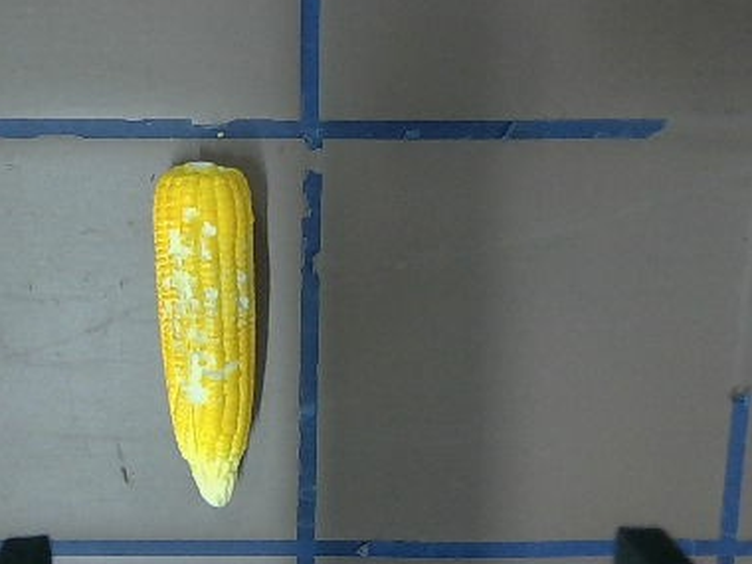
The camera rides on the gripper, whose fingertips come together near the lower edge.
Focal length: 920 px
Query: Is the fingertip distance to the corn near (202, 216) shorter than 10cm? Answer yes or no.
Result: No
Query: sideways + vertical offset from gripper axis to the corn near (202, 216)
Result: Left: 3.8cm, up: 3.1cm
